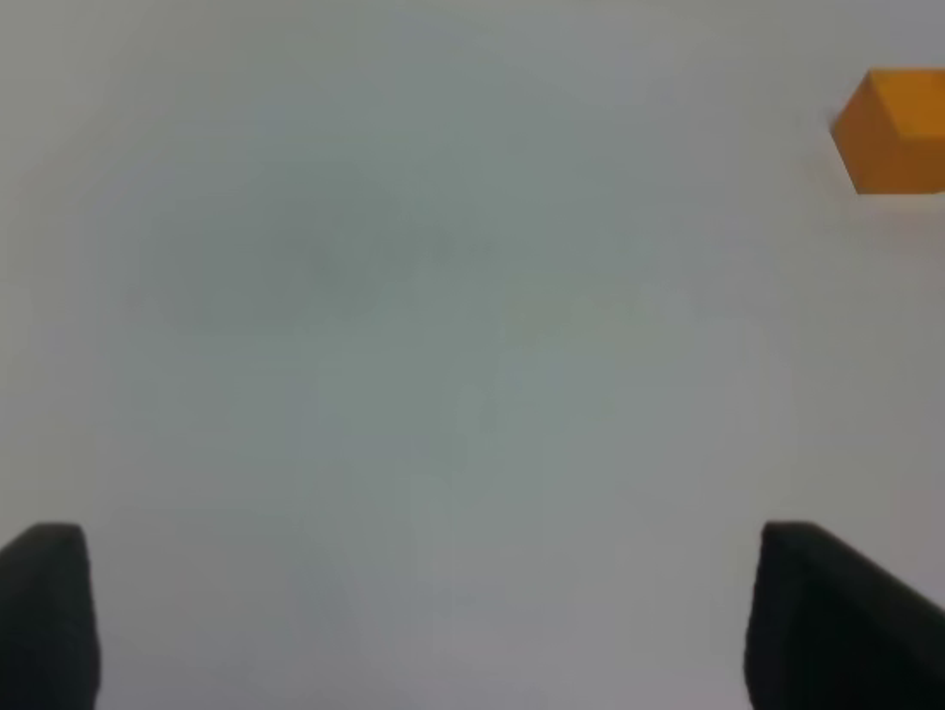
Operator: Distance between end-effector fingertips and the orange block? In mm, please. Answer in JSON.
Robot: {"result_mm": 385}
